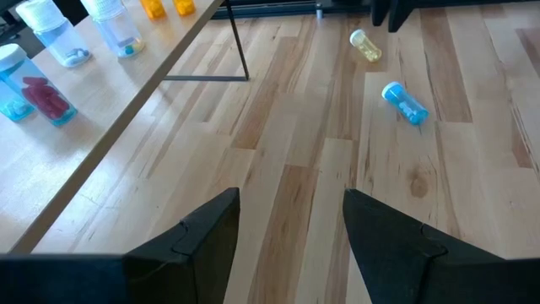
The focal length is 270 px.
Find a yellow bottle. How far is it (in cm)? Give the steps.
Pixel: (360, 41)
Edges: (352, 32), (379, 58)
Span in pixels = √((379 - 352)² + (58 - 32)²) = 37 px
Physical span ≈ 6.4 cm
Distance from the camera = focal length · physical span / span in pixels = 270 · 6.4 / 37 = 46.7 cm
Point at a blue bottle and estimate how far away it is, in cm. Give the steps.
Pixel: (396, 95)
Edges: (386, 85), (423, 122)
Span in pixels = √((423 - 386)² + (122 - 85)²) = 52 px
Physical span ≈ 6.8 cm
Distance from the camera = focal length · physical span / span in pixels = 270 · 6.8 / 52 = 35.3 cm
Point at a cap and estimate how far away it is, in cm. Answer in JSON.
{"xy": [47, 16], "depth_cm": 26.3}
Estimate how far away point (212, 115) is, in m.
0.43
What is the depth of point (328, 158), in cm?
34.3
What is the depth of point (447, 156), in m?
0.31
